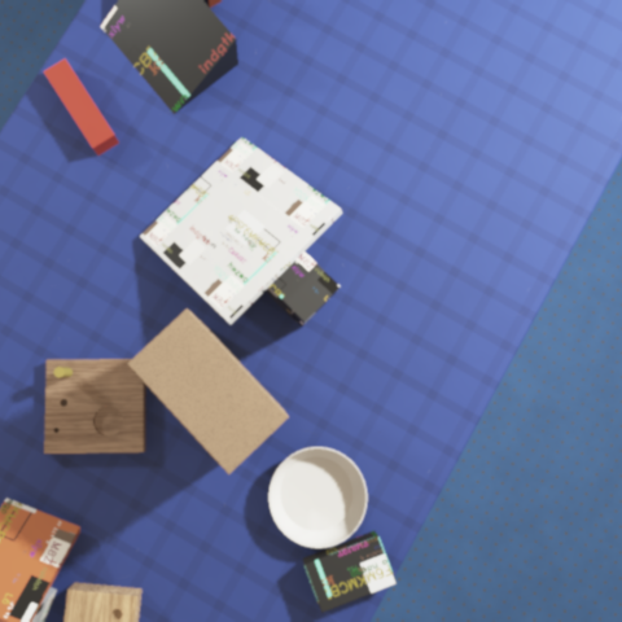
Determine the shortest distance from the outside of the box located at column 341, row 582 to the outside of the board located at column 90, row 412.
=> 17.9 cm.
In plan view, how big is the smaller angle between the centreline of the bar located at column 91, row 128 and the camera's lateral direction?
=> 57 degrees.
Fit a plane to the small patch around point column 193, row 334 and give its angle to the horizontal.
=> 0 degrees.
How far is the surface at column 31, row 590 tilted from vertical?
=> 48 degrees.
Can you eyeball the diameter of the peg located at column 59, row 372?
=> 1.0 cm.
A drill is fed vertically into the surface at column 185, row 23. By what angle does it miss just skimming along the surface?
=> 59 degrees.
